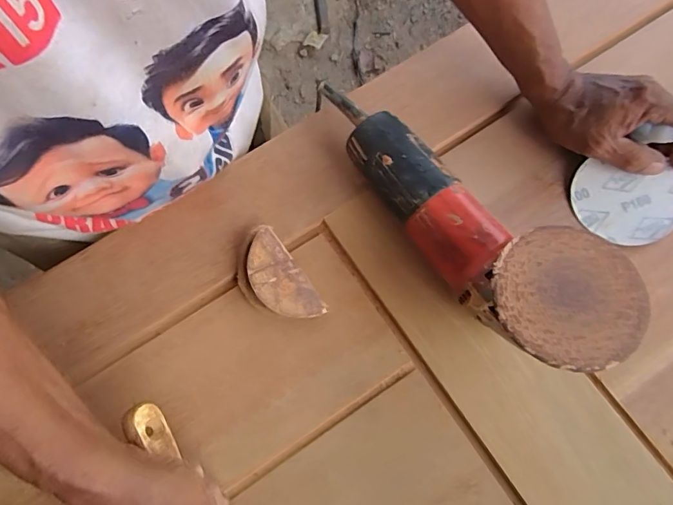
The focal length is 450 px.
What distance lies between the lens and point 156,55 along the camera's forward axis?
261 millimetres

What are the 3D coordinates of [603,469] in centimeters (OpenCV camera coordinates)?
(21.1, 17.2, 35.3)

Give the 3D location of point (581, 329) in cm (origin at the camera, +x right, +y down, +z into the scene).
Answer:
(15.4, 4.9, 28.1)

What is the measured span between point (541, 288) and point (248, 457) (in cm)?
27.2

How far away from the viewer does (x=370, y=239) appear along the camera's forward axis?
0.432 meters

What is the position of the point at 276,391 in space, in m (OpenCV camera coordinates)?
(-0.053, 0.122, 0.392)

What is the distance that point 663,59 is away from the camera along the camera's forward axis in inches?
19.52

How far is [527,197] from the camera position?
430 mm

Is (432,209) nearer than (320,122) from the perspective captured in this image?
Yes

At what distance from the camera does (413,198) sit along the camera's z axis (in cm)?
37.5

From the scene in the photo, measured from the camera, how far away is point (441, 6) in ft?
5.047

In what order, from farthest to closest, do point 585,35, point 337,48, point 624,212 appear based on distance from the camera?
1. point 337,48
2. point 585,35
3. point 624,212

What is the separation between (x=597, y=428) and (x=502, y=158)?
0.261m

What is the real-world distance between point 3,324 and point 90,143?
12.7 centimetres

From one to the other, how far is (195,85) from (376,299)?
9.30 inches

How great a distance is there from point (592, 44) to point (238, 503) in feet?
1.901

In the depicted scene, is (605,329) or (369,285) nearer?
(605,329)

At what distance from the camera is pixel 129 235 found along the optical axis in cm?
44.2

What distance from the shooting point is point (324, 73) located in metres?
1.484

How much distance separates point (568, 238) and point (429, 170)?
0.415 ft

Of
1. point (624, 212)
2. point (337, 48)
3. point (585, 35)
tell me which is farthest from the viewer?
point (337, 48)

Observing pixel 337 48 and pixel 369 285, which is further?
pixel 337 48

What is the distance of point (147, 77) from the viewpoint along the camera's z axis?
0.904 ft
